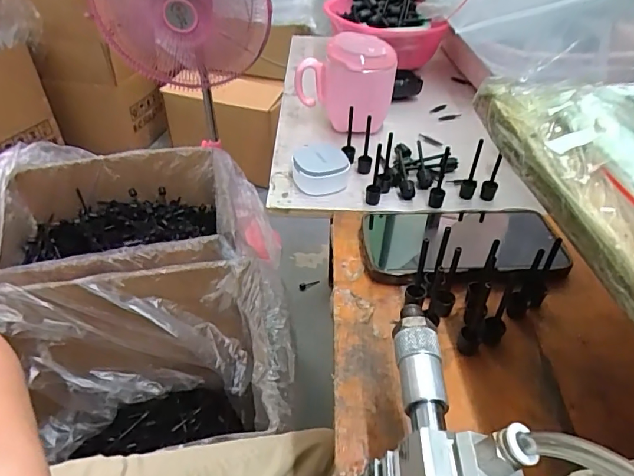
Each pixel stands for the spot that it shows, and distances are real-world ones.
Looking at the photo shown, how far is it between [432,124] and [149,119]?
58.25 inches

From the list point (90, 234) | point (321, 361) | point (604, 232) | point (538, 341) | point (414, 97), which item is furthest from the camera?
point (321, 361)

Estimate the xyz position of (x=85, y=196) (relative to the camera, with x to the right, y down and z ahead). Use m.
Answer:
(-0.507, -0.089, 1.030)

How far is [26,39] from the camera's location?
4.870ft

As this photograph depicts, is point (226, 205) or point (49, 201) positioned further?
point (49, 201)

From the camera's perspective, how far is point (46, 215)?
41.01 inches

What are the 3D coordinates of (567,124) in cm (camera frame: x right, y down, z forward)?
(14.0, -6.3, 25.5)

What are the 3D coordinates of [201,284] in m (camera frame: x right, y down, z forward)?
(-0.187, 0.076, 0.761)

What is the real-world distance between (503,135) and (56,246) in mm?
945

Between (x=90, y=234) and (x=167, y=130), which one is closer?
(x=90, y=234)

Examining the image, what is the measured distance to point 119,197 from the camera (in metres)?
1.04

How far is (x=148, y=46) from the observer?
0.95 metres

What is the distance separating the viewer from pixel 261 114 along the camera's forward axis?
1.45 meters

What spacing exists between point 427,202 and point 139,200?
0.77 meters

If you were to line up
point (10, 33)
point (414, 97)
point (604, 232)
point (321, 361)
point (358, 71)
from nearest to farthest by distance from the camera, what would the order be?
1. point (604, 232)
2. point (358, 71)
3. point (414, 97)
4. point (321, 361)
5. point (10, 33)

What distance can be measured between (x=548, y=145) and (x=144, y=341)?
728 millimetres

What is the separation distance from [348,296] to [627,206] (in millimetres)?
201

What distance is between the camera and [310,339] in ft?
4.29

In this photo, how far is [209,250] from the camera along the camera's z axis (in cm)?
81.7

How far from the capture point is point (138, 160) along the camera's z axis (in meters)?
1.01

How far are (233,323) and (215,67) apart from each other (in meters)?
0.72

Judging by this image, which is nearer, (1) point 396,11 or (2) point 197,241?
(1) point 396,11

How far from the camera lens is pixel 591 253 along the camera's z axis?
201 millimetres
